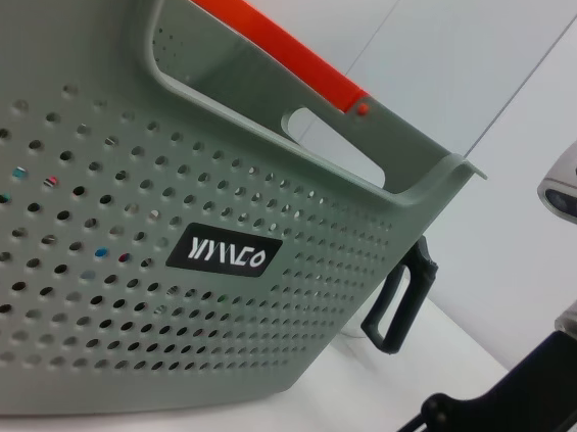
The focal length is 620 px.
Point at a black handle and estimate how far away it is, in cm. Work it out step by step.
Position in the image: (417, 260)
Edge pixels: (375, 345), (426, 245)
Apparent size = √((426 - 375)² + (345 - 245)²) = 112 px
Physical size ≈ 10.0 cm
Distance from the camera = focal length × physical size / apparent size = 620 × 10.0 / 112 = 55.4 cm
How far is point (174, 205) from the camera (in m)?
0.23
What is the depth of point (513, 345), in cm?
90.0
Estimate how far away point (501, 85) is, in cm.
87.8
